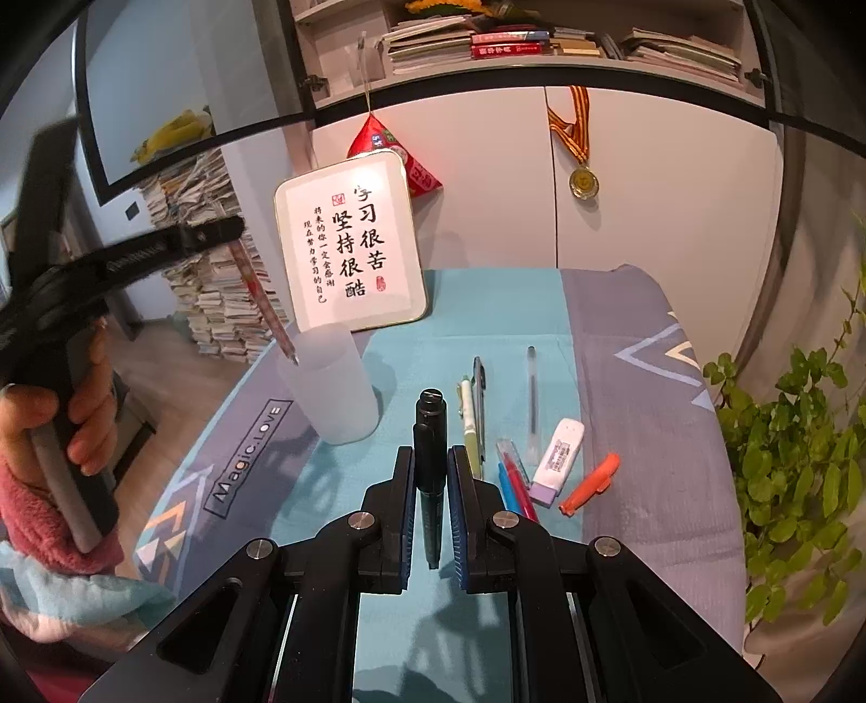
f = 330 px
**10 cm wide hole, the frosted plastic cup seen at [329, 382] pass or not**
yep

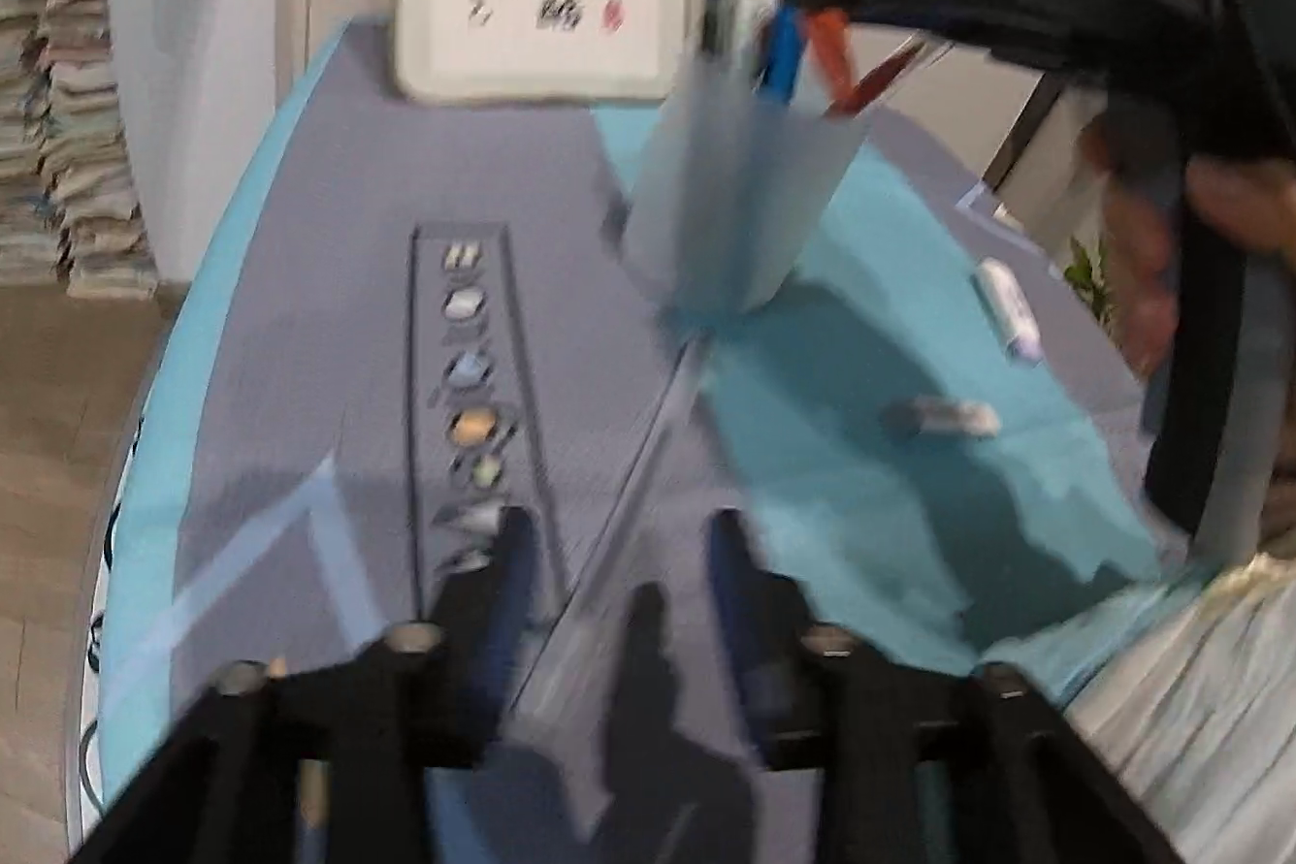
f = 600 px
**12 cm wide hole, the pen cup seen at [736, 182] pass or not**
yep

